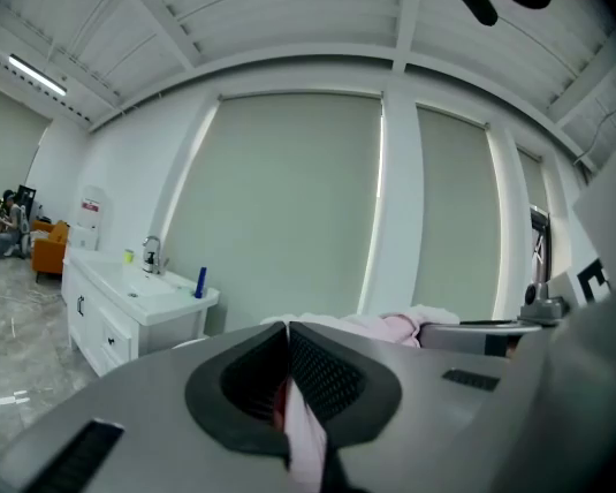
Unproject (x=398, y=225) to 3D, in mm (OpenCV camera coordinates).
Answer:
(485, -110, 884)

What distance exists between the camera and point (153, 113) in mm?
1293

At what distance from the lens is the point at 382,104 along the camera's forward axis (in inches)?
44.36

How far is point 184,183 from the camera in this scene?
1237mm

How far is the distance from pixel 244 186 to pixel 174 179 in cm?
68.2

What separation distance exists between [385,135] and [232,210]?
3.947 feet

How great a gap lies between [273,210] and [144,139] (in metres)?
1.804

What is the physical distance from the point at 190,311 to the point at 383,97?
196.5 centimetres

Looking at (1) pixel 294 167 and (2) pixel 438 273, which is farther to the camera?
(1) pixel 294 167

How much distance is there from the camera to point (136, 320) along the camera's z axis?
435 mm

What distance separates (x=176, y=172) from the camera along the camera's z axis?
116.6 cm

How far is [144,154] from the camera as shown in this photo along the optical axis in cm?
117.8

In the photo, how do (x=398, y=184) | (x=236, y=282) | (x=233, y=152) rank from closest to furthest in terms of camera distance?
(x=398, y=184) < (x=236, y=282) < (x=233, y=152)

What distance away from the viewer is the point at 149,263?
904 mm

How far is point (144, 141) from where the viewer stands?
1.220 metres

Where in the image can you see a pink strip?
(303,438)

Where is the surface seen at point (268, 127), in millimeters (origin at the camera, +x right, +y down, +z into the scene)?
(-299, -972, 1216)
